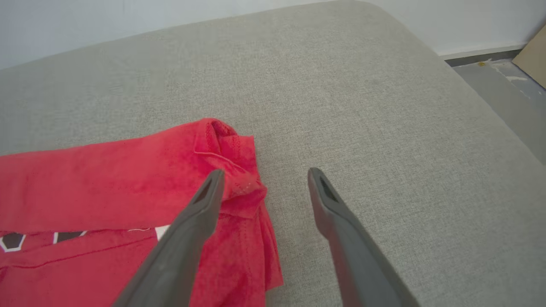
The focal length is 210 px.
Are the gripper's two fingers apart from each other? Yes, they are apart.
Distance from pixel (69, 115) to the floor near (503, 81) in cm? 116.6
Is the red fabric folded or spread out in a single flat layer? Folded over
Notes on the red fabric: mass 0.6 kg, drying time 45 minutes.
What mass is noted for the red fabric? The noted mass of the red fabric is 0.6 kg.
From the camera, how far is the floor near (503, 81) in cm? 68.9
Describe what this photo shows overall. A red piece of fabric lies on the left side of a grey, cloth-textured surface with a rounded corner. Two dark gripper fingers reach in from the bottom edge. Pale areas show beyond the far edge of the surface, and part of a brown object is at the right edge of the photo.
